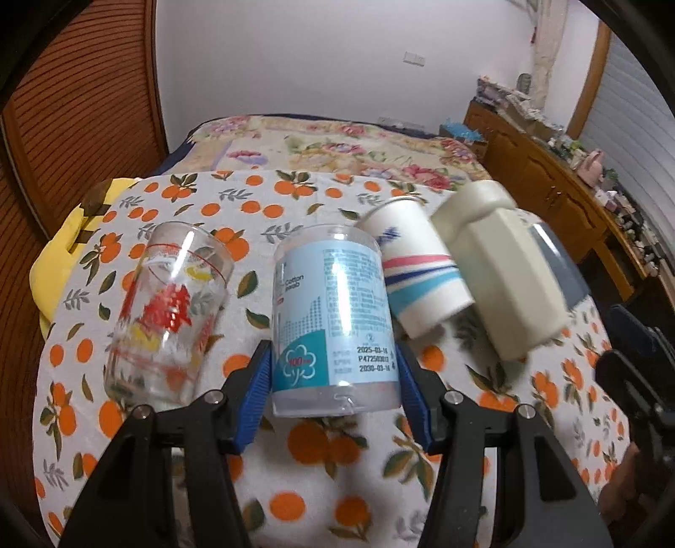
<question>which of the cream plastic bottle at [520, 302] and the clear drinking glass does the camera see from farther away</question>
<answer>The cream plastic bottle</answer>
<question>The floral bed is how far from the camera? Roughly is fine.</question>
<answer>About 84 cm</answer>
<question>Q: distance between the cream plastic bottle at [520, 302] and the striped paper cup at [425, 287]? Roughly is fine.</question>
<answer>About 7 cm</answer>
